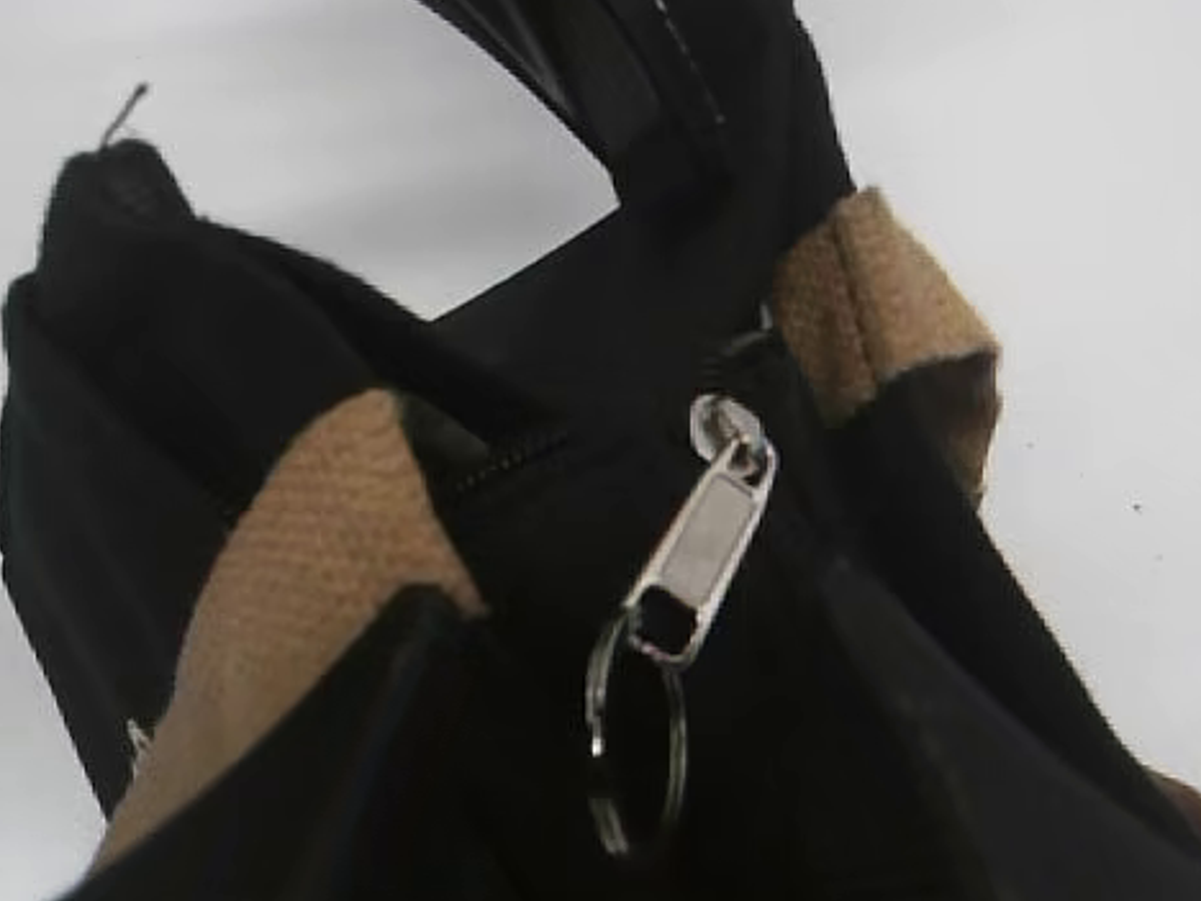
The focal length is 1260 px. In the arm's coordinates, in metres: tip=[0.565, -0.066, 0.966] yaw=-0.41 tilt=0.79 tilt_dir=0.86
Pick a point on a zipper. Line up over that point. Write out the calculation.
Zipper: pixel (701, 532)
Going straight down, the gripper lands at: (625, 694)
Error right in the picture ≈ 0.009 m
Error up in the picture ≈ 0.017 m
Picture right, in the arm's axes = (cos(yaw), sin(yaw)) = (cos(-0.41), sin(-0.41)) = (0.917, -0.399)
Picture up, in the arm's axes = (-sin(yaw), cos(yaw)) = (0.399, 0.917)
Move = error right × picture right + error up × picture up = 0.009 × (0.917, -0.399) + 0.017 × (0.399, 0.917) = (0.015, 0.012) m
Target = tip + move = (0.565, -0.066) + (0.015, 0.012) = (0.580, -0.054) m
Distance to move = √(0.015² + 0.012²) = 0.019 m
Lined up before the move (within 0.02 m)? 0.019 < 0.02, so yes
